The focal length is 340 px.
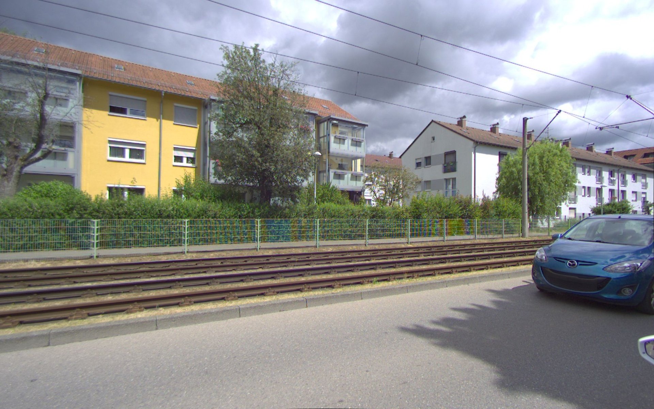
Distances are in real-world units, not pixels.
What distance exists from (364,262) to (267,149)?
6966 mm

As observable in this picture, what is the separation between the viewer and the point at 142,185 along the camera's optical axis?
2063 cm

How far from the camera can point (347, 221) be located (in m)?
17.1

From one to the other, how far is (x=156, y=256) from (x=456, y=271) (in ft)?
28.8

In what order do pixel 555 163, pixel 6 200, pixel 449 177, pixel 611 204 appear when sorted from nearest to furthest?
1. pixel 6 200
2. pixel 555 163
3. pixel 449 177
4. pixel 611 204

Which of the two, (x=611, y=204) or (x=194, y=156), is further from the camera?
(x=611, y=204)

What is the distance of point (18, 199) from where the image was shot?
11073 millimetres

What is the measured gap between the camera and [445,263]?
9.01 m

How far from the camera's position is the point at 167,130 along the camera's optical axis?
70.3ft

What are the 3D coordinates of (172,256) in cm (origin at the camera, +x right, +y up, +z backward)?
(-496, -149, -1058)

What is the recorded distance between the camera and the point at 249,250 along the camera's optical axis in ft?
39.6

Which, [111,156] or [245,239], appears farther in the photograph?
[111,156]

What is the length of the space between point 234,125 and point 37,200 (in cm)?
755

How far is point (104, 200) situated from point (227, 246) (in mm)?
4736

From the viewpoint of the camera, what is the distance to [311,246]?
522 inches

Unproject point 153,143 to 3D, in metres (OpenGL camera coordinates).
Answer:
(-10.99, 3.83, -20.98)

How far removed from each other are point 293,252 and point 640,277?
8950 millimetres

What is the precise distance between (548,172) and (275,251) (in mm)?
28299

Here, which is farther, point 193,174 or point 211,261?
point 193,174

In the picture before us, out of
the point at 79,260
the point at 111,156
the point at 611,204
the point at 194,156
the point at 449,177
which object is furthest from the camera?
the point at 611,204

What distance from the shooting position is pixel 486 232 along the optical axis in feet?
63.4

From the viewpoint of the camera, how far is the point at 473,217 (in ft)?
61.8

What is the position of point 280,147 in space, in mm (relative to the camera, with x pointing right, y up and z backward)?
(-2155, 2522, -14878)
